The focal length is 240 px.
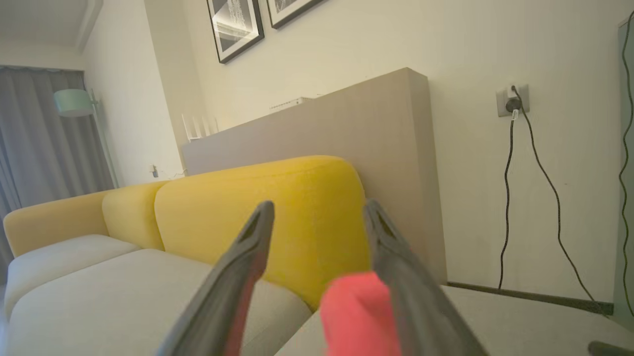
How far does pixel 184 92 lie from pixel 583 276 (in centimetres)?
223.3

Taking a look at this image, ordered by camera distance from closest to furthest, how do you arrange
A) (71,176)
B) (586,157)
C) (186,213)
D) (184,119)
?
(586,157)
(186,213)
(184,119)
(71,176)

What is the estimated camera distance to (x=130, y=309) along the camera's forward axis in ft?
2.104

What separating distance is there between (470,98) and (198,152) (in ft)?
4.746

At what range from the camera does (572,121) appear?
68.3cm

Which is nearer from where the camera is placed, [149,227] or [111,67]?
[149,227]

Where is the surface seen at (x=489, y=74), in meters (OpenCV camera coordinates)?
(0.564, -0.377, 0.776)

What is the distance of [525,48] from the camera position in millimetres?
706

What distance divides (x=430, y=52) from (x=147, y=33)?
1.733 meters

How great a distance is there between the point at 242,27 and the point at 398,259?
1644 mm

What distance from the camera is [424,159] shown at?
80.0 cm

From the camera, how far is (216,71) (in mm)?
1619

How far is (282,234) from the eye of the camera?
2.302 ft

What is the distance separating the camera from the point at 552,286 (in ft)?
2.609

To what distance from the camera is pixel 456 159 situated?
2.921 ft

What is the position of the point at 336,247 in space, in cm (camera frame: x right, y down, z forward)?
(5.5, 17.0, 70.4)

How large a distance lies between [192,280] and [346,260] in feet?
1.630

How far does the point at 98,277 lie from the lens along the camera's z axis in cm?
90.5

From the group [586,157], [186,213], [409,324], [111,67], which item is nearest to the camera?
[409,324]

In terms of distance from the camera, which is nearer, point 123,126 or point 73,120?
point 123,126

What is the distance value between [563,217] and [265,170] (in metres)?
0.964

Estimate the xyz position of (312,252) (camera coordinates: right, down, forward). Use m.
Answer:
(-0.013, 0.176, 0.664)

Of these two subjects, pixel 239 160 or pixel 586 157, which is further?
pixel 239 160
